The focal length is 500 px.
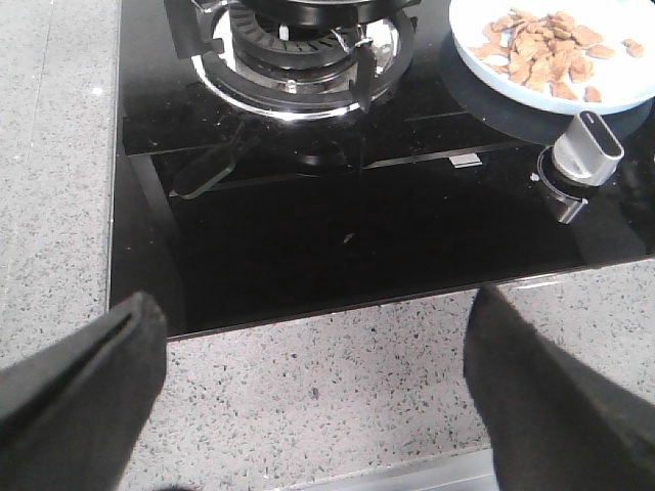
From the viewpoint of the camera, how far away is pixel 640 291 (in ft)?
1.011

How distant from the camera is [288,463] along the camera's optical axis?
25.1 cm

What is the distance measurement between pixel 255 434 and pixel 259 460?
13 mm

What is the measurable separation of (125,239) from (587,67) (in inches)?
14.55

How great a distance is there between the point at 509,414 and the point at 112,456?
0.069m

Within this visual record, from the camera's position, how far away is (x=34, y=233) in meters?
0.321

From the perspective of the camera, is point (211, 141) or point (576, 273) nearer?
point (576, 273)

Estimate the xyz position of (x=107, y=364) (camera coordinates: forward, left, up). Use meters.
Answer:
(0.080, 0.035, -0.022)

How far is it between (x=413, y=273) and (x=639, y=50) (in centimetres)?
28.9

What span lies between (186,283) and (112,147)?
13.1 centimetres

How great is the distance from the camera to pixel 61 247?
0.316 m

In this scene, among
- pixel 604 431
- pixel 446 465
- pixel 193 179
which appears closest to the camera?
pixel 604 431

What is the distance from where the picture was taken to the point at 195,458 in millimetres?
251

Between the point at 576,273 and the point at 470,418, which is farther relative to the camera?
the point at 576,273

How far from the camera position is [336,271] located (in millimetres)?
307

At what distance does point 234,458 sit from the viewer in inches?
9.91

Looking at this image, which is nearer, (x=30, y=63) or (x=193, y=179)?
(x=193, y=179)

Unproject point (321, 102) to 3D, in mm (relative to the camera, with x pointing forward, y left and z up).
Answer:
(372, 5, 89)

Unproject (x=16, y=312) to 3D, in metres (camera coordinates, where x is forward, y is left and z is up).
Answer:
(0.292, 0.179, -0.052)

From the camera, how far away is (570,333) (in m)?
0.292

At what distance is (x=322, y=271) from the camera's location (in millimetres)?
307

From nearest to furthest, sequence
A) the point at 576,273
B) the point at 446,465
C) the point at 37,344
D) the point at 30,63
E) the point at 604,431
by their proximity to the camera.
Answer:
the point at 604,431
the point at 446,465
the point at 37,344
the point at 576,273
the point at 30,63

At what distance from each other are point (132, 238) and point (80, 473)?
258mm
